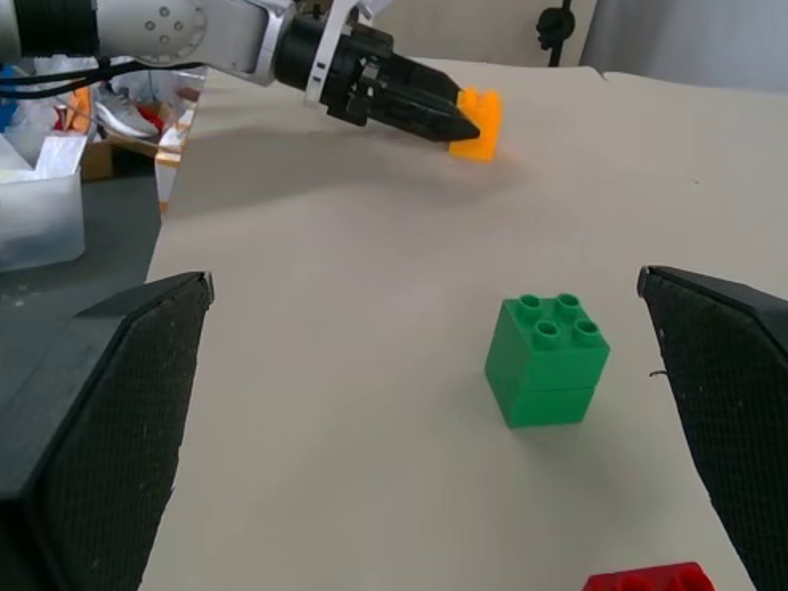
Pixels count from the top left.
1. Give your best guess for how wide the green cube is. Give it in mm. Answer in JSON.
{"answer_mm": 48}
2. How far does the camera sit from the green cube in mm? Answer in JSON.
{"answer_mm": 222}
